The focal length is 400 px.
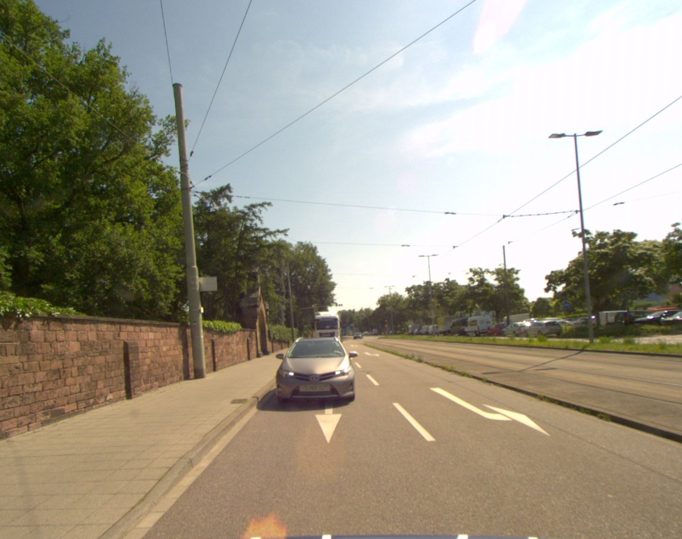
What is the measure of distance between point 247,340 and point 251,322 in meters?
3.23

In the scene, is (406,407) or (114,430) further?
(406,407)

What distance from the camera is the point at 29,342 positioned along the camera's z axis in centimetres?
656

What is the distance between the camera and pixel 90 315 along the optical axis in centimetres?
1739

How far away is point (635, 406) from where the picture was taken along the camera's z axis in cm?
738

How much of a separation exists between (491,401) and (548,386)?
2.39 m

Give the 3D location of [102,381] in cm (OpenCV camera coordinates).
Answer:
(-528, 248, 844)

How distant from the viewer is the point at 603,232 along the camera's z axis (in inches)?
1399

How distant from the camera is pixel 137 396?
9.82 metres

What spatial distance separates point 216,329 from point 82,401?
924 centimetres

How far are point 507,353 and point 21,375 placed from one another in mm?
20055

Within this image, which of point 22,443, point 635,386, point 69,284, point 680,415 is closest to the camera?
point 22,443

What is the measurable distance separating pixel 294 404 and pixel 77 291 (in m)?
15.0

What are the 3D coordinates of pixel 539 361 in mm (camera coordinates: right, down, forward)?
(7971, 3760, 16181)

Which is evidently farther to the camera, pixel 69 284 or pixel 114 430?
pixel 69 284

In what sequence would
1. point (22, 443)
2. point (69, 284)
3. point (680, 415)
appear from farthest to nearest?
1. point (69, 284)
2. point (680, 415)
3. point (22, 443)

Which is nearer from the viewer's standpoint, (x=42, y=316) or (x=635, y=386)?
(x=42, y=316)

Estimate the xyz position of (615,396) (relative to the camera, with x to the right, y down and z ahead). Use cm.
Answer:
(576, 270, 835)

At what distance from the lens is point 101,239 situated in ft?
63.8

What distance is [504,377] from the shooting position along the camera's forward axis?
1237 centimetres

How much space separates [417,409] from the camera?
8.27 m

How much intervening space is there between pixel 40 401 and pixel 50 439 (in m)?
0.77

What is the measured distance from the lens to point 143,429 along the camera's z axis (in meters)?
6.68
